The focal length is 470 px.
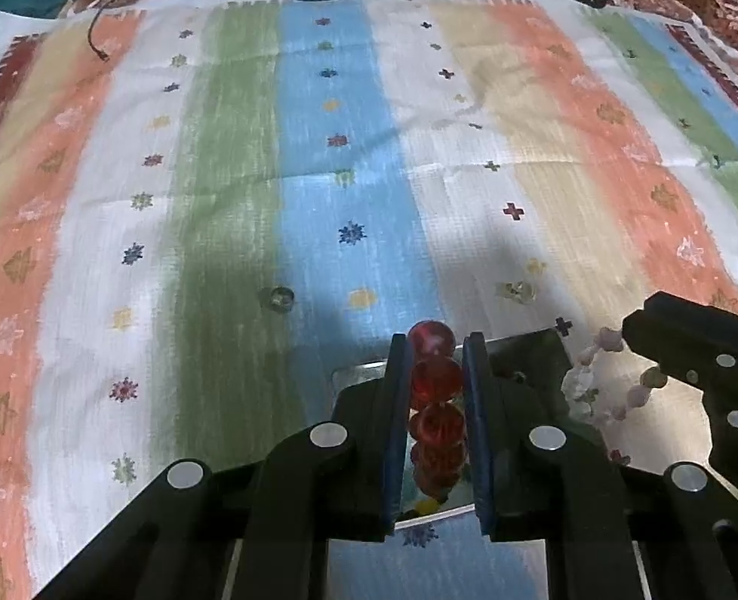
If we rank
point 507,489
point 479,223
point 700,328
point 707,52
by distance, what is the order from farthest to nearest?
point 707,52
point 479,223
point 700,328
point 507,489

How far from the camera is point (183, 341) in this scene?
32.1 cm

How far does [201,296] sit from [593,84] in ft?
1.772

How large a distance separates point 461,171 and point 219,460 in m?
0.320

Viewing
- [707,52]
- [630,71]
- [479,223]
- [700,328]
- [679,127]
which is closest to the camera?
[700,328]

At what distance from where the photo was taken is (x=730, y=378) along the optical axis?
0.357 ft

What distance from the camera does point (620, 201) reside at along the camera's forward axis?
0.410m

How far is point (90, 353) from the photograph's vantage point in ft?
1.018

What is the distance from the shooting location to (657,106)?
50.8 centimetres

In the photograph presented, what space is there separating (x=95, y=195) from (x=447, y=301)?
343 millimetres

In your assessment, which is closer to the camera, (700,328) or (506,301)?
(700,328)

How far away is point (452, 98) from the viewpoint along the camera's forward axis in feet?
1.559

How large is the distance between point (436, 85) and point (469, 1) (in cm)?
26.5

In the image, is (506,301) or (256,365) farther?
(506,301)

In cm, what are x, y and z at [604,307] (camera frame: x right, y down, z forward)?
(19.1, 1.0, 34.7)

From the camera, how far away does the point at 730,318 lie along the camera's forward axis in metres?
0.133

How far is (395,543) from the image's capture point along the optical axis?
0.261 m

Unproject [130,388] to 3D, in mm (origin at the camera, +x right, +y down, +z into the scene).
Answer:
(-173, 68, 300)

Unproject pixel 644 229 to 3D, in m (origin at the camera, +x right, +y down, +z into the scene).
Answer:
(0.269, -0.064, 0.395)

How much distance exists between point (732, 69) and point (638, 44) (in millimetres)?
261

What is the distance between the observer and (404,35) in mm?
541

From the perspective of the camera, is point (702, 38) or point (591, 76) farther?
point (702, 38)

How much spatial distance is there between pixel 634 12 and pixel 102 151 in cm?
93.3
